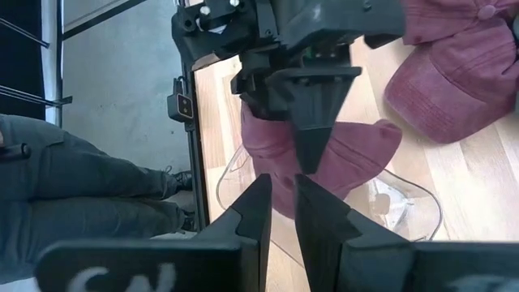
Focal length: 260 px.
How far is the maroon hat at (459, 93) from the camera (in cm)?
36.1
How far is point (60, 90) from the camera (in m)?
2.327
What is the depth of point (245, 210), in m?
0.072
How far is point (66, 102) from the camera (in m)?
2.192
